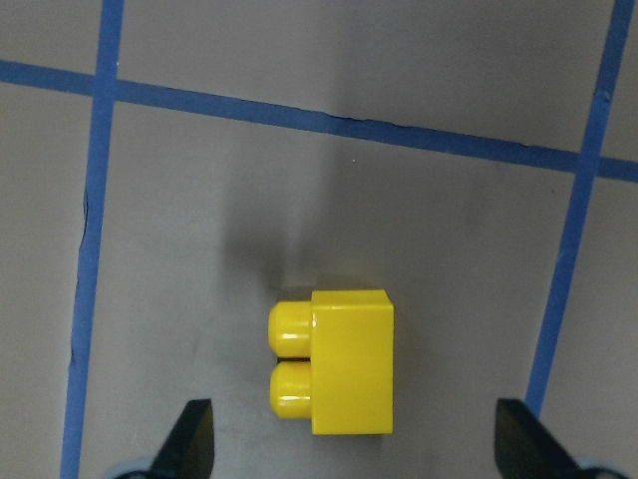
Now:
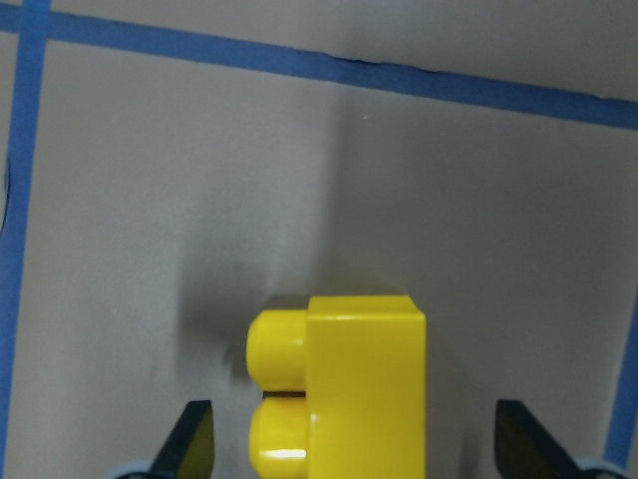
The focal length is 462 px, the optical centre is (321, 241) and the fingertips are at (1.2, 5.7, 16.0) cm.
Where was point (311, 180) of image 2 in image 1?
[313, 206]
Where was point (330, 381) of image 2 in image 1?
[327, 351]
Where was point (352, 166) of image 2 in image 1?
[344, 196]
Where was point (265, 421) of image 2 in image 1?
[280, 378]
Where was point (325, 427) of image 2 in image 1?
[324, 381]
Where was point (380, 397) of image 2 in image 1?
[362, 361]
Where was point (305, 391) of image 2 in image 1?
[309, 358]
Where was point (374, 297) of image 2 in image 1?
[359, 292]
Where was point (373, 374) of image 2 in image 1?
[357, 346]
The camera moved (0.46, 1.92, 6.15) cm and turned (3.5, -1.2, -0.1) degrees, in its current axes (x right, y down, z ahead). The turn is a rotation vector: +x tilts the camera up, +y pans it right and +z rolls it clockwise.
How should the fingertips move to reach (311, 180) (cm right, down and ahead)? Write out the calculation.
In image 1: (313, 206)
Lens distortion: small
Without the rotation = (313, 206) rotated by (-3.5, 1.2, 0.1) degrees = (323, 234)
Disparity in y = 234 - 180 = 54 px
Pixels from centre = 234 - 241 = -7 px
Depth = (focal length * move down - pixels from centre * move ahead) / disparity = (462 * 1.92 - (-7) * 6.15) / 54 = (887.04 - (-43.05)) / 54 = 930.09 / 54 = 17.2 cm
Right of the camera = (x - centre x) * depth / focal length = (311 - 321) * 17.2 / 462 = -0.4 cm
Down from the camera = (y - centre y) * depth / focal length = (180 - 241) * 17.2 / 462 = -2.3 cm
Offset = (right, down, depth) - fingertips = (-0.4, -2.3, 17.2) - (1.2, 5.7, 16.0) = (-1.6, -8.0, 1.2) cm
Would closing now pinch that exact spot? no
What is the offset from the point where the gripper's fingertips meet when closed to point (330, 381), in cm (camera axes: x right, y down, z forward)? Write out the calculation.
In image 1: (327, 351)
Lens distortion: small
Without the rotation = (327, 351) rotated by (-3.5, 1.2, 0.1) degrees = (337, 381)
Disparity in x = 337 - 330 = 7 px, too small to triangulate
Depth by eye: about 14.7 cm
Right of the camera = (x - centre x) * depth / focal length = (330 - 321) * 14.7 / 462 = 0.3 cm
Down from the camera = (y - centre y) * depth / focal length = (381 - 241) * 14.7 / 462 = 4.5 cm
Offset = (right, down, depth) - fingertips = (0.3, 4.5, 14.7) - (1.2, 5.7, 16.0) = (-0.9, -1.2, -1.3) cm
Would closing now pinch that exact spot? maybe
